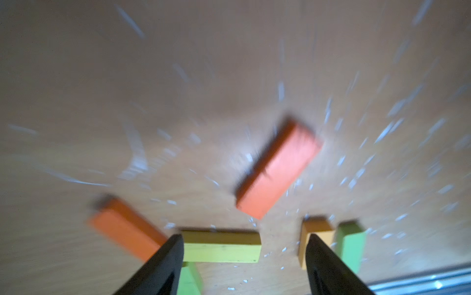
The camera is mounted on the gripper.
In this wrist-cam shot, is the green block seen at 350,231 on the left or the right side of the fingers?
right
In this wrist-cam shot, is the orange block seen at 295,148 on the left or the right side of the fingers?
right
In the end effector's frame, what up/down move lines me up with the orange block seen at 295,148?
up by 31 mm
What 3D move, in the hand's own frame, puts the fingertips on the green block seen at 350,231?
right by 121 mm, down by 71 mm and forward by 62 mm
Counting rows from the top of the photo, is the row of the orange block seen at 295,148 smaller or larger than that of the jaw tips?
smaller
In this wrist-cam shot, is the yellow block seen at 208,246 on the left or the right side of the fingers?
left
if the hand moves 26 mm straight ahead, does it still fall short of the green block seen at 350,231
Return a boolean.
true
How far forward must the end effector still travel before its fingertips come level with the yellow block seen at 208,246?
50 mm
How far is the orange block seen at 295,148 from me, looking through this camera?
129 mm
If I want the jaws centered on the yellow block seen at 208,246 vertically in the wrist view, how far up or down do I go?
down by 77 mm
